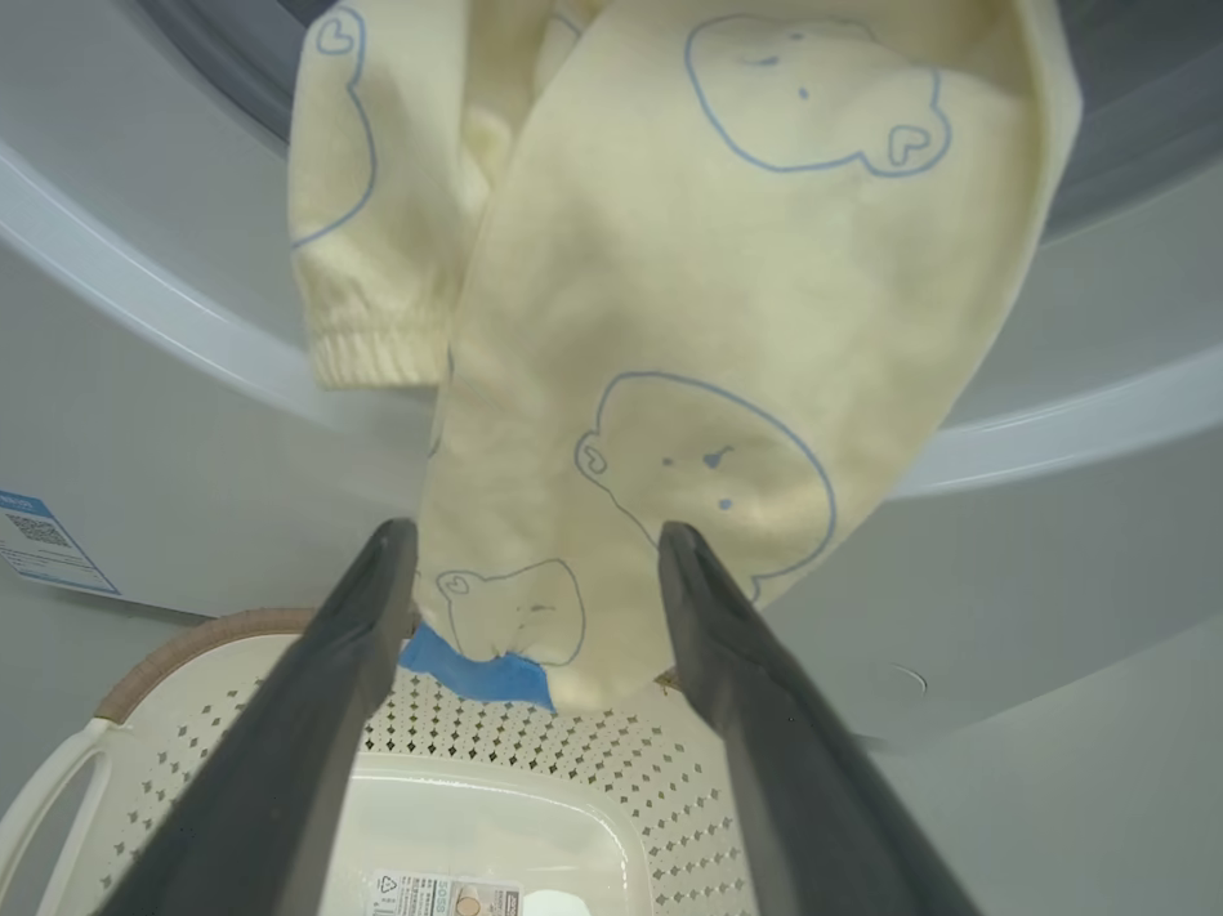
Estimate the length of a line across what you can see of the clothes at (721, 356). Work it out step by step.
Physical span ≈ 16.4 cm
Edge pixels: (312, 356), (983, 356)
Span in the image = 983 − 312 = 671 px
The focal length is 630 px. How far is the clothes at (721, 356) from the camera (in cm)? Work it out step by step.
Distance from the camera = focal length × physical span ÷ span in the image = 630 × 16.4 ÷ 671 = 15.4 cm
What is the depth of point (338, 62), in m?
0.14
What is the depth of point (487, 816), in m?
0.34
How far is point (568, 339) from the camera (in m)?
0.16
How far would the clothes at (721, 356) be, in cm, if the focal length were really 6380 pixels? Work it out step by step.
Distance from the camera = focal length × physical span ÷ span in the image = 6380 × 16.4 ÷ 671 = 155.9 cm
